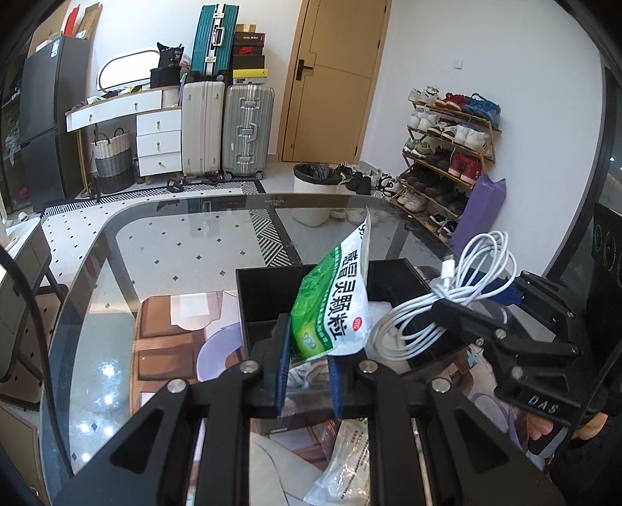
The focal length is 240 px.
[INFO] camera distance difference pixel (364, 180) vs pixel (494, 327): 1755 mm
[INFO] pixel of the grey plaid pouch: grey plaid pouch not found
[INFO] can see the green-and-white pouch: yes
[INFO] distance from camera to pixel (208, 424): 51 mm
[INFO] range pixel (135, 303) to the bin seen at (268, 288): 171 mm
